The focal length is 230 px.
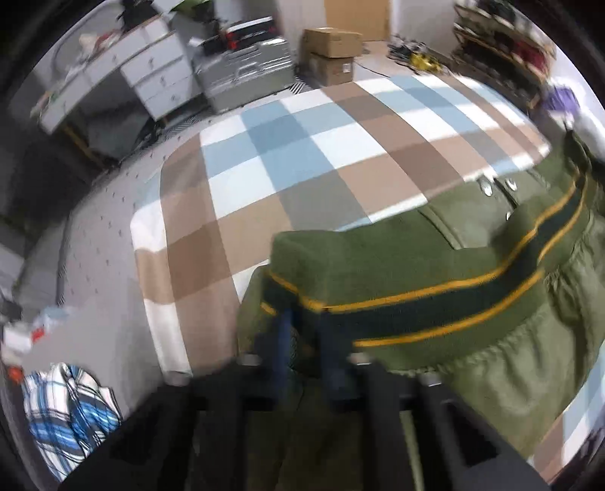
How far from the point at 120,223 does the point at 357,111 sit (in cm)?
110.2

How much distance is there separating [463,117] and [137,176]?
4.353 feet

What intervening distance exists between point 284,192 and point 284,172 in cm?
2.4

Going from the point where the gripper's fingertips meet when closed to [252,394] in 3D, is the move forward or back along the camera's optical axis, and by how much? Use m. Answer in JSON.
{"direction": "back", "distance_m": 0.062}

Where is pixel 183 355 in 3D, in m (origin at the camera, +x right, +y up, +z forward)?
(-0.093, -0.078, 0.151)

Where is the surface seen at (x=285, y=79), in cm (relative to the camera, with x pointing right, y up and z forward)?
(-9.3, 89.2, 91.9)

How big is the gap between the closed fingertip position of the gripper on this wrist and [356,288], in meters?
0.035

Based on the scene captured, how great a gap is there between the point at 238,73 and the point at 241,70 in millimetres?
17

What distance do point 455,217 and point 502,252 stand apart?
1.91 inches

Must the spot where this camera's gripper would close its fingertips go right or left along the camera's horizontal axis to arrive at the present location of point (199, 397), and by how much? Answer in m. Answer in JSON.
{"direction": "left", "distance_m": 0.035}

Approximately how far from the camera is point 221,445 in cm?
4.3

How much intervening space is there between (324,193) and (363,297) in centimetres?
10.2

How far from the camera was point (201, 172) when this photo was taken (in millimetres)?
227

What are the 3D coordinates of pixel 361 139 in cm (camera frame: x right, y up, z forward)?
(6.1, 12.3, 21.9)

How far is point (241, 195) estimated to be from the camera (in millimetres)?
205

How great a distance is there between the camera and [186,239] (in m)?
0.193

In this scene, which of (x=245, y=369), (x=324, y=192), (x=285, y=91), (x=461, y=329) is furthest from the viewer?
(x=285, y=91)

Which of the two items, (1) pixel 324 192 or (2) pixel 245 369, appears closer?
(2) pixel 245 369

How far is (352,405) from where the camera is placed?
6.8 centimetres

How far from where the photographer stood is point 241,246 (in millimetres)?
184

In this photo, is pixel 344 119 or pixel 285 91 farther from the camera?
pixel 285 91

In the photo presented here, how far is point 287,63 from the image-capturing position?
0.839 metres

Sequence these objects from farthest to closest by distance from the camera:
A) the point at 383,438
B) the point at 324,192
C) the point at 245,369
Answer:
the point at 324,192
the point at 245,369
the point at 383,438

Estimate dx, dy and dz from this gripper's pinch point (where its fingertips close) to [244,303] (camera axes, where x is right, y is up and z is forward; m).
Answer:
(-0.043, 0.001, 0.029)

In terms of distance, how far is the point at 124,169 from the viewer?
1.007m

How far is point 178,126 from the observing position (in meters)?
1.043
